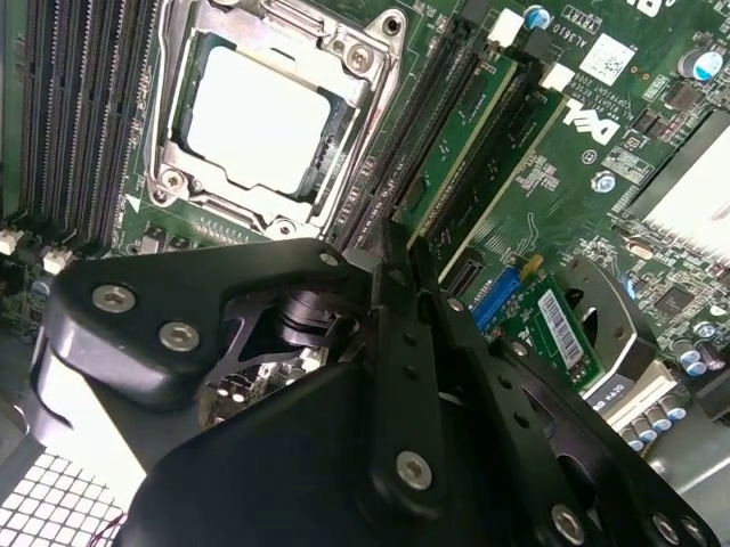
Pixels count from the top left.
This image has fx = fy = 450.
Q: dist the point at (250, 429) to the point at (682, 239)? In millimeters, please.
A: 166
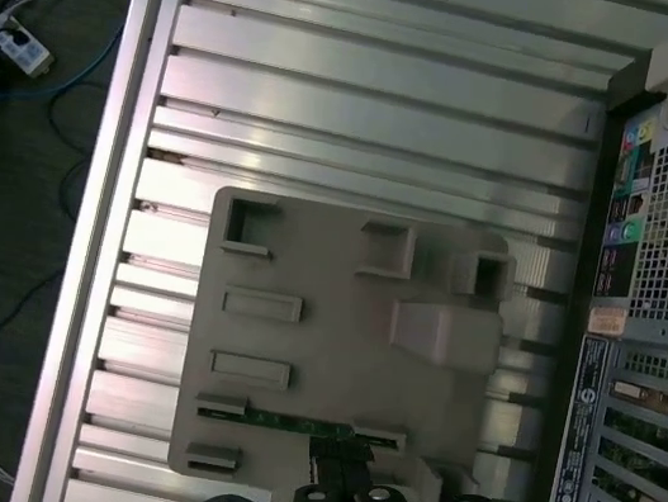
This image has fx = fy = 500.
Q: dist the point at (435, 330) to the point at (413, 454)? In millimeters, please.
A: 165
